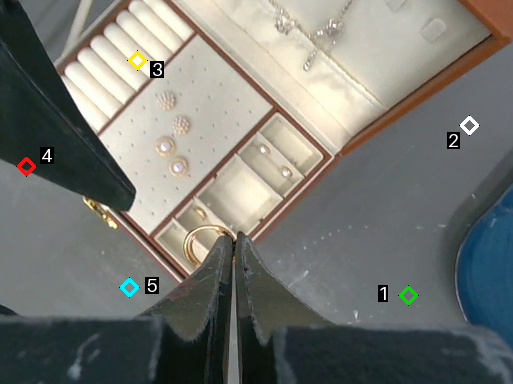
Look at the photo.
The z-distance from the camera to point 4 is 151 millimeters.
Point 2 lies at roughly 387 millimeters from the camera.
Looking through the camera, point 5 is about 383 millimeters away.
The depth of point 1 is 387 millimeters.
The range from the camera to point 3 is 321 millimeters.
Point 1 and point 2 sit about 177 millimeters from each other.
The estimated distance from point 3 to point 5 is 215 millimeters.
